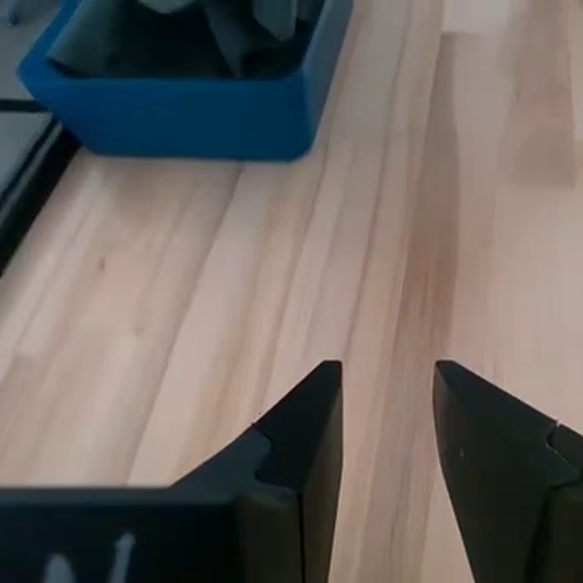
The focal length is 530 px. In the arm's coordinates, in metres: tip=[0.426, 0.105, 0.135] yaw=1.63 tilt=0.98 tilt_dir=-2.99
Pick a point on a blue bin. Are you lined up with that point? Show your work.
Blue bin: at (193, 119)
Where the gripper would land if lowered straight down: (414, 535)
Offset right in the picture ~ -0.116 m
Offset up in the picture ~ 0.230 m
Picture right, in the arm's axes = (cos(yaw), sin(yaw)) = (cos(1.63), sin(1.63)) = (-0.059, 0.998)
Picture up, in the arm's axes = (-sin(yaw), cos(yaw)) = (-0.998, -0.059)
Move = offset right * picture right + offset up * picture up = -0.116 * (-0.059, 0.998) + 0.230 * (-0.998, -0.059) = (-0.223, -0.129) m
Target = tip + move = (0.426, 0.105) + (-0.223, -0.129) = (0.203, -0.024) m
Length of the move = sqrt((-0.223)**2 + (-0.129)**2) = 0.258 m
Lined up (within 0.02 m)? 0.258 >= 0.02, so no
